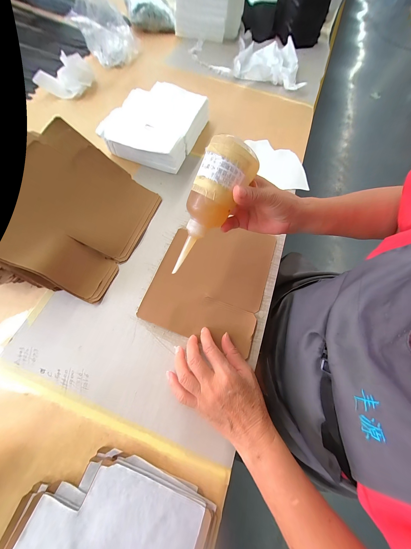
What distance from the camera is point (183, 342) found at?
299 millimetres

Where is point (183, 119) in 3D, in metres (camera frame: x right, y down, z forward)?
(-0.060, -0.429, 0.514)

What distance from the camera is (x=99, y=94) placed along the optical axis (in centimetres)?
55.0

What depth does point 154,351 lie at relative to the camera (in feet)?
0.954

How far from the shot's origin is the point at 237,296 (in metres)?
0.336

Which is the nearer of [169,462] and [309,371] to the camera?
[169,462]

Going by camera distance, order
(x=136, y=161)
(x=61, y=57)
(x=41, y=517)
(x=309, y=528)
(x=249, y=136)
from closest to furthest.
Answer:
(x=309, y=528), (x=41, y=517), (x=136, y=161), (x=61, y=57), (x=249, y=136)

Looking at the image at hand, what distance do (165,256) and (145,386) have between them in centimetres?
21.4

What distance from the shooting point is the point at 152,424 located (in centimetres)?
25.4

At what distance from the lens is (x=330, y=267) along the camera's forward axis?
123.4cm

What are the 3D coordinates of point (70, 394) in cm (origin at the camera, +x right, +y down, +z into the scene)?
(-19.0, 16.9, 26.1)

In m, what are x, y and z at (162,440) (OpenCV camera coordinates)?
(-0.057, 0.221, 0.248)

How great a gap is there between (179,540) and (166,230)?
0.424 meters

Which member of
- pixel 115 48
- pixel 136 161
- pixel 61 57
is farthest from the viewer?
pixel 115 48

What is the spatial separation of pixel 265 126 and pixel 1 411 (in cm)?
97.1

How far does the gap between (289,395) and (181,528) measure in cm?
21.7

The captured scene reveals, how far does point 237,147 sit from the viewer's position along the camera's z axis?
0.198 meters

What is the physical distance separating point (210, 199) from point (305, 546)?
0.364 metres

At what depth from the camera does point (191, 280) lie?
328 millimetres

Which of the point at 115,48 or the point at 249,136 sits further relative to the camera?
the point at 249,136

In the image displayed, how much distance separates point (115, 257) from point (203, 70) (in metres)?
0.731

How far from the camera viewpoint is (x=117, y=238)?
1.145 ft

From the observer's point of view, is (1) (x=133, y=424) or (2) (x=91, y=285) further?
(2) (x=91, y=285)
